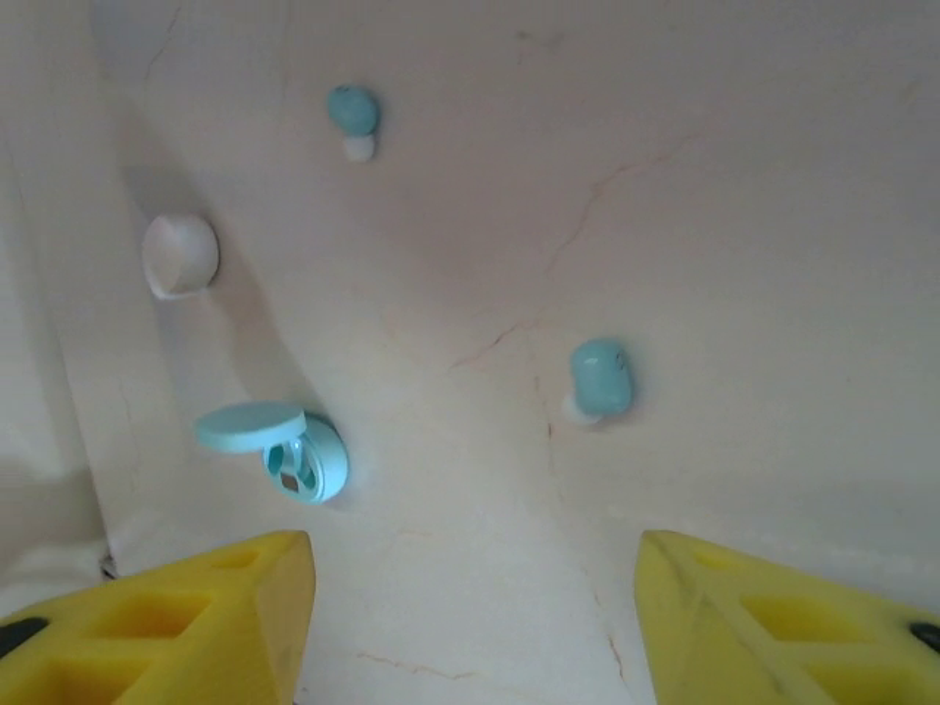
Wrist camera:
The pale blue charging case at pixel (301,448) is the target; the vertical direction the pale blue earbud at pixel (350,103) needs to travel in the image is down.
In image terms, the vertical direction the pale blue earbud at pixel (350,103) must move to reach the lid at pixel (250,426) is down.
